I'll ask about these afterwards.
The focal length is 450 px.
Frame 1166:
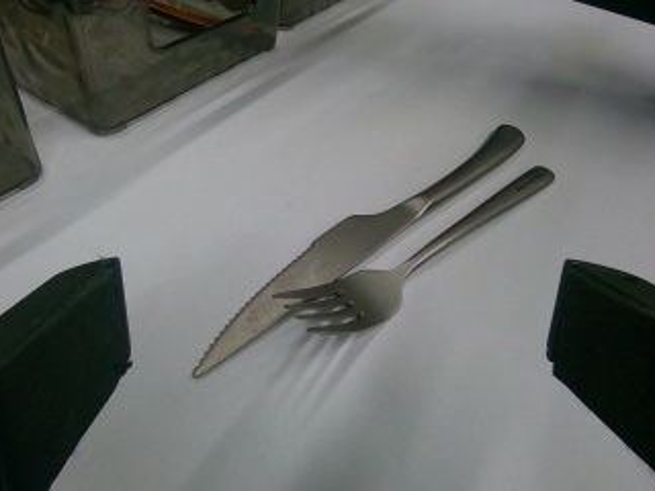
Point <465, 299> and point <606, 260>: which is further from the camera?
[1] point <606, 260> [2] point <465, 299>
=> 1
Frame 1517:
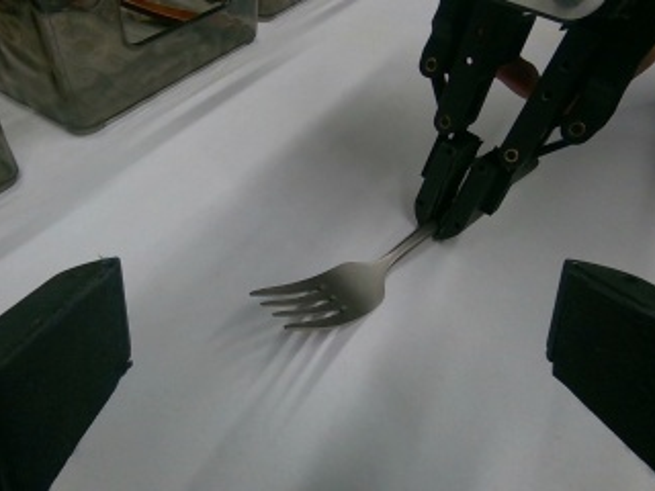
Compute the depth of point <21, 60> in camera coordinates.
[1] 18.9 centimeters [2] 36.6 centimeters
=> 1
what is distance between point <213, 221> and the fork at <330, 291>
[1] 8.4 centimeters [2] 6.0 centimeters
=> 2
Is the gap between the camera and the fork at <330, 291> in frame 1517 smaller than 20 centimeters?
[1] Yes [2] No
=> 1
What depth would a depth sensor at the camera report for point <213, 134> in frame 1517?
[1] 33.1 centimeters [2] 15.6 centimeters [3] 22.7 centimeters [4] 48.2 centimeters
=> 3
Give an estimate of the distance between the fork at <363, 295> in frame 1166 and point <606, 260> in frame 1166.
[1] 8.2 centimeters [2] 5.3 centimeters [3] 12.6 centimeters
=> 3
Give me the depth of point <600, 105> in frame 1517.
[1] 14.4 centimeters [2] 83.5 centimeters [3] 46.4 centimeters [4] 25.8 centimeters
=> 1
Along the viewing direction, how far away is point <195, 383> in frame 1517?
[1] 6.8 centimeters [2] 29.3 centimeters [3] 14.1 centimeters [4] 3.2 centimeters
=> 3
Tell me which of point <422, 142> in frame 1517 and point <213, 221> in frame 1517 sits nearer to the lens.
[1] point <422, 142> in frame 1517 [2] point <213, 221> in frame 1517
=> 2
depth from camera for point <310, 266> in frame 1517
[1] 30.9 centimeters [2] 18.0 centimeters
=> 2
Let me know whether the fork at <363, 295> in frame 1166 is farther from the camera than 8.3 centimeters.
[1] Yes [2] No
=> 1
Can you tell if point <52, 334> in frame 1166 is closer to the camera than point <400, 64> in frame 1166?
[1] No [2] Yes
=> 2
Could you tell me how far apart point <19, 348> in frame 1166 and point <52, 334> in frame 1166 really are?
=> 0.6 centimeters
